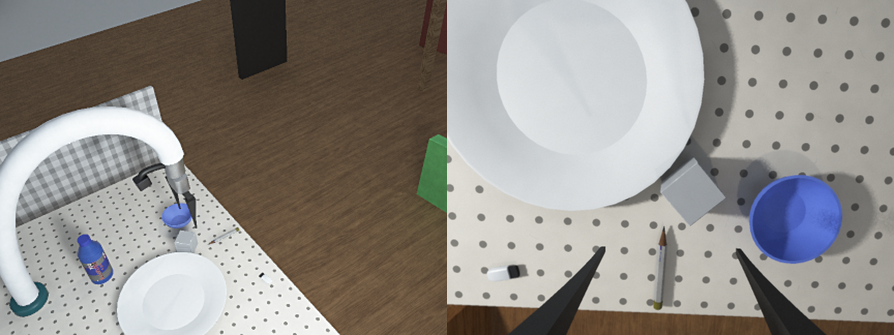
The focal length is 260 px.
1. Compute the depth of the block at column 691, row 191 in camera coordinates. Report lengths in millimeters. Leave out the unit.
242
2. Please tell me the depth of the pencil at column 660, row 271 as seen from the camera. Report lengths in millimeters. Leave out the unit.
293
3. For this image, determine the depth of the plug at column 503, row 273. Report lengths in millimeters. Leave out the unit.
294
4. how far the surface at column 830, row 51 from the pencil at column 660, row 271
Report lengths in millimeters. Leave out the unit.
293
